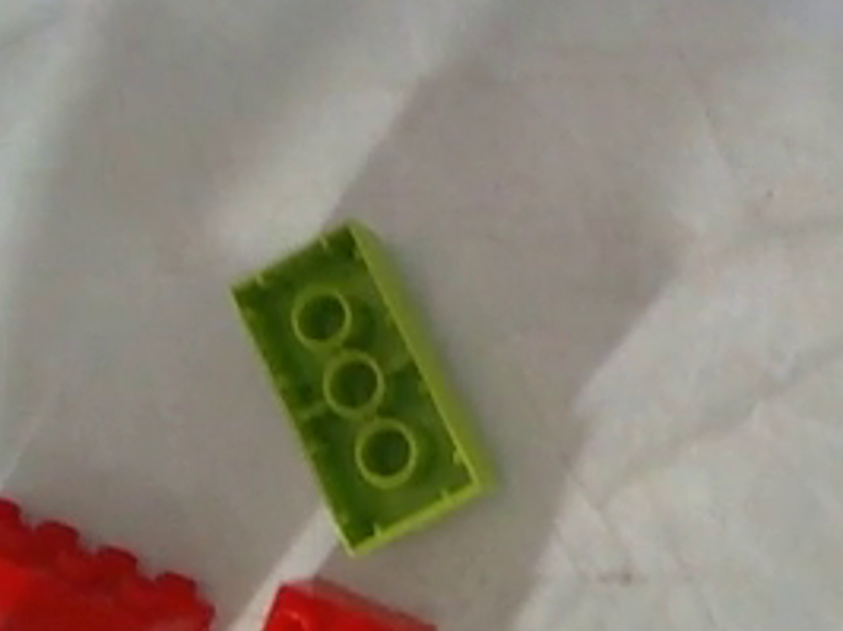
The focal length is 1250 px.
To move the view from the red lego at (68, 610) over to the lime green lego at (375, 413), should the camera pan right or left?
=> right
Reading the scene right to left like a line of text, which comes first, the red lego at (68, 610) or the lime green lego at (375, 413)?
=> the lime green lego
